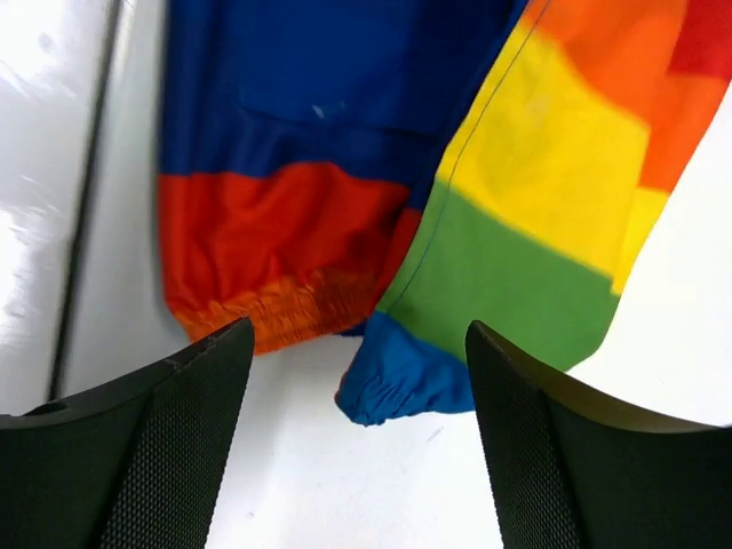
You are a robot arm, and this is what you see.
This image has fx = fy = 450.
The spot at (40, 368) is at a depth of 22.5 centimetres.
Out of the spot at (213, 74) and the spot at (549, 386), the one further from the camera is the spot at (213, 74).
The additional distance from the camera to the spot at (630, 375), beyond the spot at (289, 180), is 16.3 centimetres.
